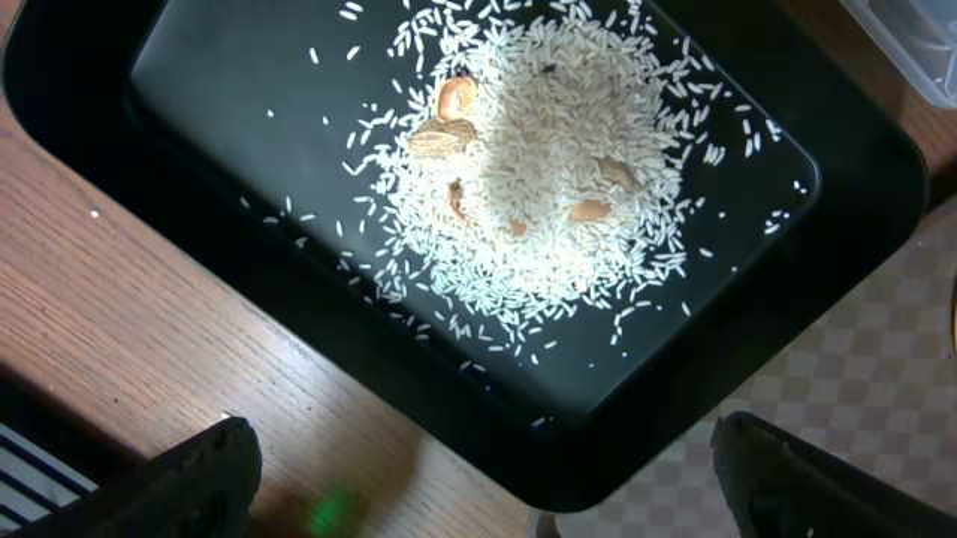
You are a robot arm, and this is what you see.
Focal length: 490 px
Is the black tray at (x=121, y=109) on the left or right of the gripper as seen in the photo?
left
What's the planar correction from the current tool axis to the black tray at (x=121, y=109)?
left: 14.9cm; up: 4.4cm
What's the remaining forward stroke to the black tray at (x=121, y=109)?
approx. 13.7cm
